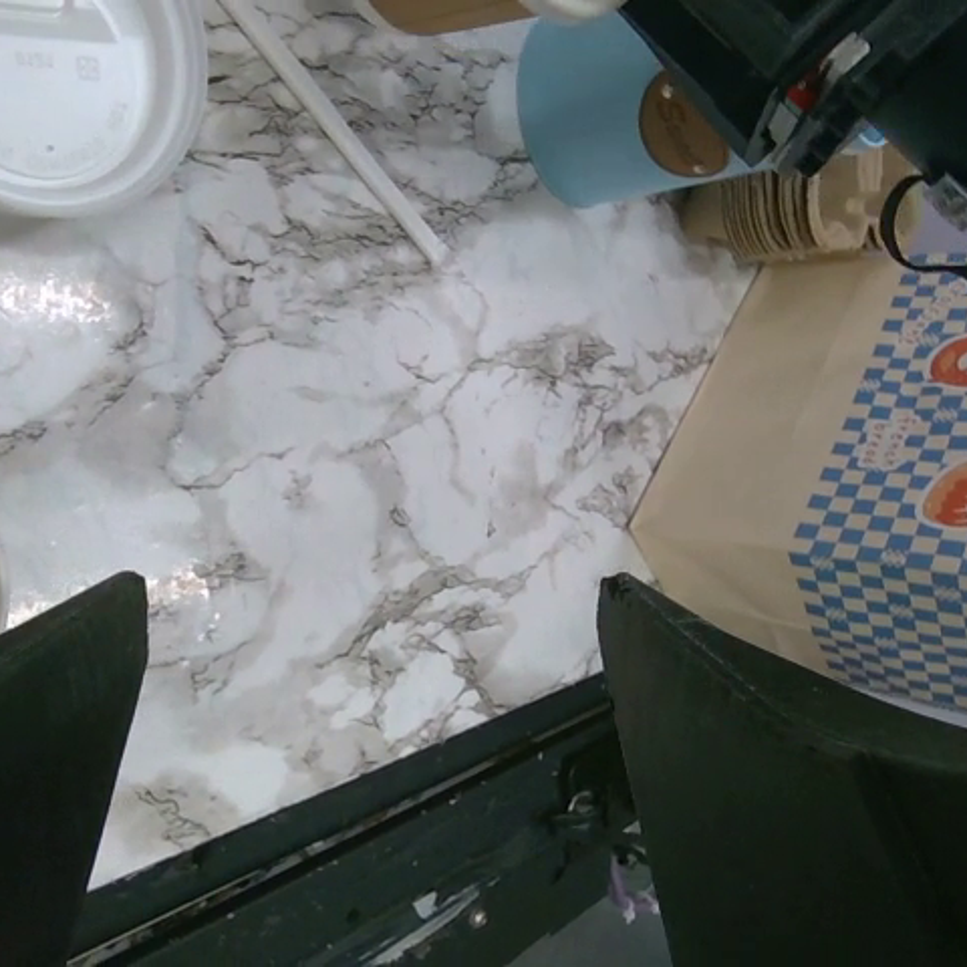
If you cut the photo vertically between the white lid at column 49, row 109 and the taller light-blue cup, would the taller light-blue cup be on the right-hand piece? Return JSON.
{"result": "yes"}
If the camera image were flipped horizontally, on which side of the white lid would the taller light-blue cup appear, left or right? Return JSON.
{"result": "left"}
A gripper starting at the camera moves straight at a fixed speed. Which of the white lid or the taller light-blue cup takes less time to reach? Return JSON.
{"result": "the white lid"}
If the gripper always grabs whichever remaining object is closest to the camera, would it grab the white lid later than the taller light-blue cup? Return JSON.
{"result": "no"}
